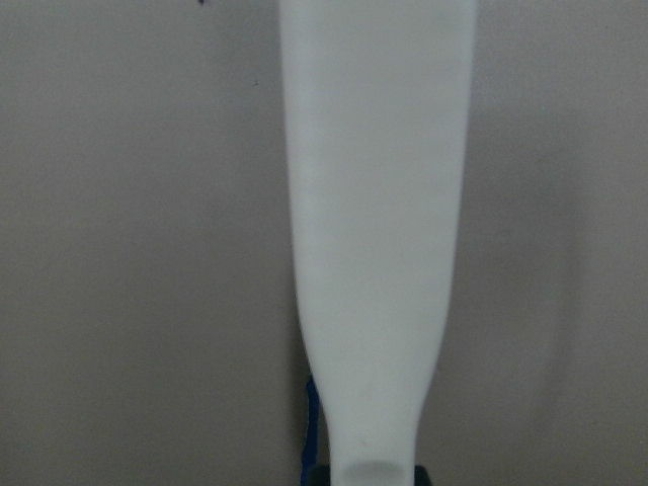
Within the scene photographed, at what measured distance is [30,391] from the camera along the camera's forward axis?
329 mm

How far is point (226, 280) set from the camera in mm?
311

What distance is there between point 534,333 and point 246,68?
0.25 m

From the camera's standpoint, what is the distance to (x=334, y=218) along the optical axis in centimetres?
12.0

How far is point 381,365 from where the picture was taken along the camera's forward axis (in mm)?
124

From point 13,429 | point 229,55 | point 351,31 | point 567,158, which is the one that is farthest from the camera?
point 13,429

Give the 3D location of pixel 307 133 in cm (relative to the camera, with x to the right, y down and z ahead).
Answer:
(-0.5, -2.8, 12.0)

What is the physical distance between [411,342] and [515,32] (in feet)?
0.79

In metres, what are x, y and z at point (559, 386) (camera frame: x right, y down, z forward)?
(0.144, 0.089, 0.288)

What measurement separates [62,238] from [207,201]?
0.11 meters

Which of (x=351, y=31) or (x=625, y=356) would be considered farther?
(x=625, y=356)

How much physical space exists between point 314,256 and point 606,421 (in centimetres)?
26.2

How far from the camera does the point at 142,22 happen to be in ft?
1.02

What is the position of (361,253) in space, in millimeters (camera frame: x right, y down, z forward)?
(9, 3, 121)

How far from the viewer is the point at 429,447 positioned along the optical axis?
0.976 feet

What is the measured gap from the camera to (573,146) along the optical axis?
282mm

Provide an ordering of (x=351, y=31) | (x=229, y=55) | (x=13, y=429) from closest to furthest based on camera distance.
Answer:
(x=351, y=31) < (x=229, y=55) < (x=13, y=429)

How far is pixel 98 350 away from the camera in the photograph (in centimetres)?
32.2

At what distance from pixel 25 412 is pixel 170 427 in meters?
0.11

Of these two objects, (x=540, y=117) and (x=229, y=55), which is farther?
(x=229, y=55)

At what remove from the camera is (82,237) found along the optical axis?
32.0 centimetres

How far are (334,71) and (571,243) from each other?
0.23m

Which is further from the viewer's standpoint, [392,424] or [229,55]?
[229,55]
